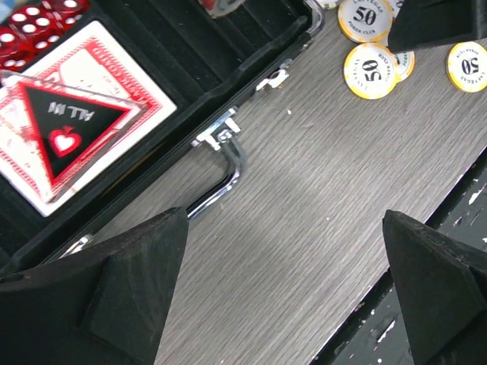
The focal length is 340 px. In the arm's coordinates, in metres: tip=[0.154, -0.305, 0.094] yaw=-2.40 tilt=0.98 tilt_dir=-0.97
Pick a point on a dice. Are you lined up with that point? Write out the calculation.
Dice: pixel (35, 22)
Where the gripper would land if lowered vertically: (260, 214)
Offset right in the picture: about -0.125 m
Offset up in the picture: about 0.104 m
Picture right, in the arm's axes = (cos(yaw), sin(yaw)) = (cos(-2.40), sin(-2.40)) = (-0.737, -0.675)
Picture up, in the arm's axes = (-sin(yaw), cos(yaw)) = (0.675, -0.737)
Move = offset right * picture right + offset up * picture up = -0.125 * (-0.737, -0.675) + 0.104 * (0.675, -0.737) = (0.162, 0.008) m
Target = tip + move = (0.154, -0.305) + (0.162, 0.008) = (0.316, -0.297) m
Distance to move = sqrt(0.162^2 + 0.008^2) = 0.162 m
Lined up (within 0.02 m)? 0.162 >= 0.02, so no
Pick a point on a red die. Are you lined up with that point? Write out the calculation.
Red die: pixel (2, 43)
Where the gripper would land if lowered vertically: (260, 214)
Offset right in the picture: about -0.140 m
Offset up in the picture: about 0.090 m
Picture right, in the arm's axes = (cos(yaw), sin(yaw)) = (cos(-2.40), sin(-2.40)) = (-0.737, -0.675)
Picture up, in the arm's axes = (-sin(yaw), cos(yaw)) = (0.675, -0.737)
Move = offset right * picture right + offset up * picture up = -0.140 * (-0.737, -0.675) + 0.090 * (0.675, -0.737) = (0.164, 0.028) m
Target = tip + move = (0.154, -0.305) + (0.164, 0.028) = (0.318, -0.277) m
Distance to move = sqrt(0.164^2 + 0.028^2) = 0.166 m
Lined up (within 0.02 m)? 0.166 >= 0.02, so no
